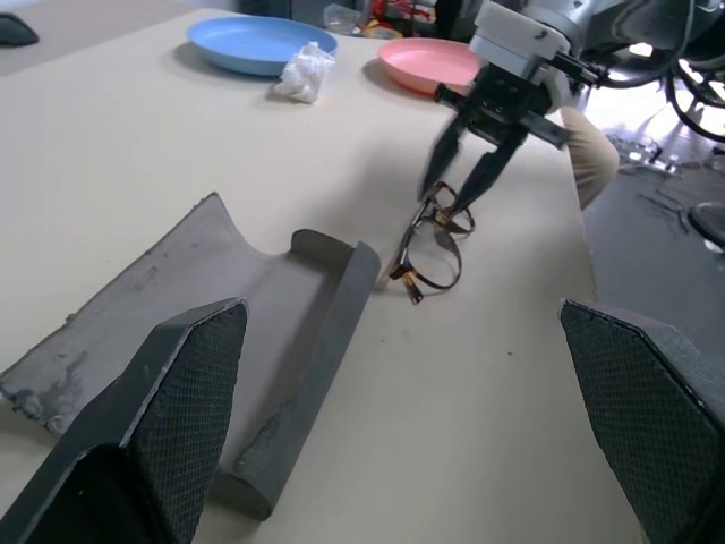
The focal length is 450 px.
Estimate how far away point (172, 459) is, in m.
0.07
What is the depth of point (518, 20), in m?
0.24
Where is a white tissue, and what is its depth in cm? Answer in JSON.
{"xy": [303, 74], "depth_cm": 47.9}
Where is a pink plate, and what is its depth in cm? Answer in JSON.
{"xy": [411, 59], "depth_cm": 64.7}
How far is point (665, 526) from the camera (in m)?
0.07
